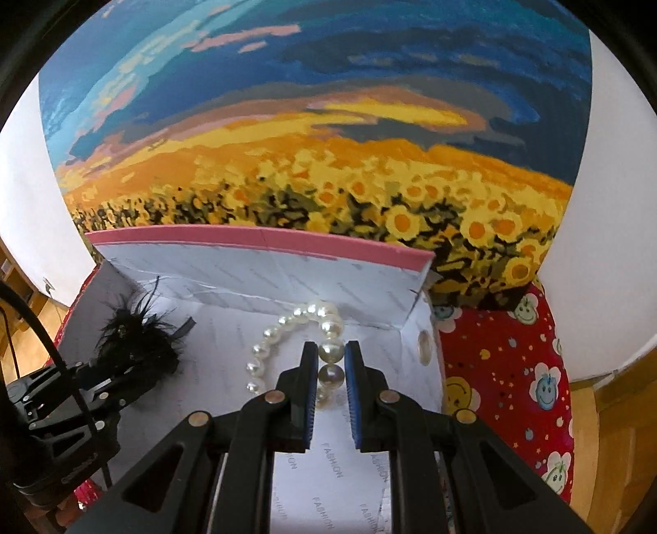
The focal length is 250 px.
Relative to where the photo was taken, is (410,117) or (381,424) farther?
(410,117)

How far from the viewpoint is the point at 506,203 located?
0.12 metres

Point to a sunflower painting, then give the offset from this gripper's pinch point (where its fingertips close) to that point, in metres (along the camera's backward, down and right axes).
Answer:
(312, 134), offset (0.016, -0.114, -0.010)

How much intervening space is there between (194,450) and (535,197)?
0.636 feet

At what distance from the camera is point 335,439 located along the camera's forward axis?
127mm

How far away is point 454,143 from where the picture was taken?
4.01 inches

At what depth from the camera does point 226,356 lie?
0.16 meters

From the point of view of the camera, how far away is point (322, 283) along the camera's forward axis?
0.14 metres

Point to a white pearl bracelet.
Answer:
(287, 328)

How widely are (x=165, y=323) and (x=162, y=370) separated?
56 mm

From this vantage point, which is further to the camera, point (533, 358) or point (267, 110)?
point (533, 358)

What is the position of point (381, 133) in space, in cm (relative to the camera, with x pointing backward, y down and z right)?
(-10.8, -7.6, 2.6)

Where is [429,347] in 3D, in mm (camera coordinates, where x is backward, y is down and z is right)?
(-112, 30, 48)

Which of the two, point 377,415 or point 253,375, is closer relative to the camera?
point 377,415

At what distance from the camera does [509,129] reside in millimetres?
86

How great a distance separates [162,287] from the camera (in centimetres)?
19.2

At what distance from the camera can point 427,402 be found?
0.10 meters

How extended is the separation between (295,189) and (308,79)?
6.5 cm

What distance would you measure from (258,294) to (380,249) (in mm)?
97
